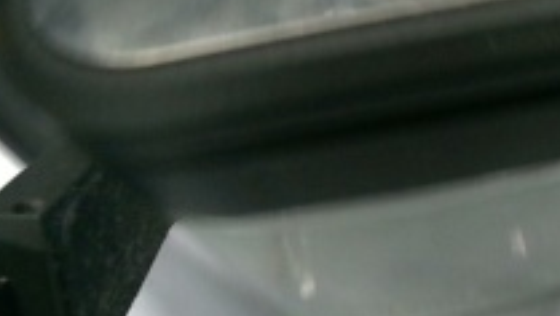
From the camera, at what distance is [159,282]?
0.439 feet

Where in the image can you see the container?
[419, 28]

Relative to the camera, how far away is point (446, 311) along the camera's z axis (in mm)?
115

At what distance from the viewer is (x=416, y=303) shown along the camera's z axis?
116 mm

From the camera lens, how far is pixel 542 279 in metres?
0.112
